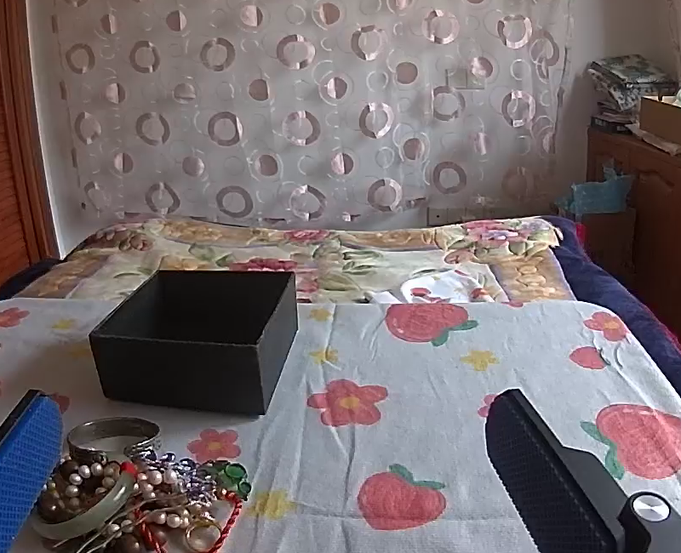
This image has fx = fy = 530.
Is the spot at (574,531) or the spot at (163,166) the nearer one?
spot at (574,531)

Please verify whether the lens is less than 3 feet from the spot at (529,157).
no

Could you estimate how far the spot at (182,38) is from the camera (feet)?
6.5

